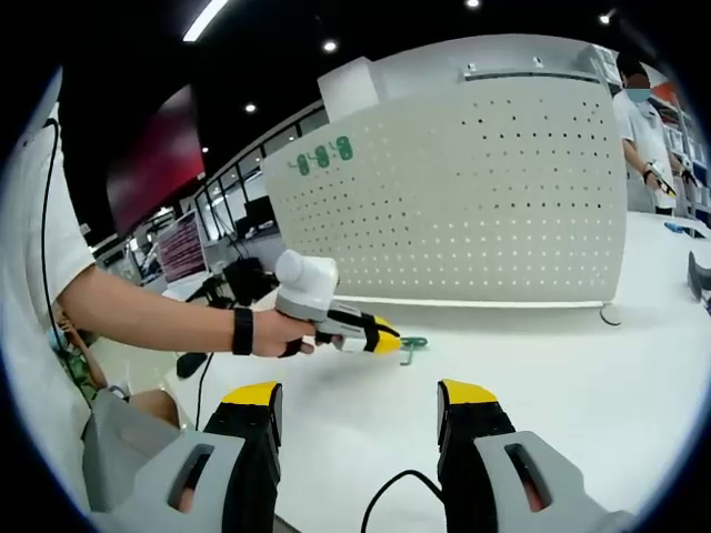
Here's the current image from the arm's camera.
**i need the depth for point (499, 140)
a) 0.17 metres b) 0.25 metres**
b

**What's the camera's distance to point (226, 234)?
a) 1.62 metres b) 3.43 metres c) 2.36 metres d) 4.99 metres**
d

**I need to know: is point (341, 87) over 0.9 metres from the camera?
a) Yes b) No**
a

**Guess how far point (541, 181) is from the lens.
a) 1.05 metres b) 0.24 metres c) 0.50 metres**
b

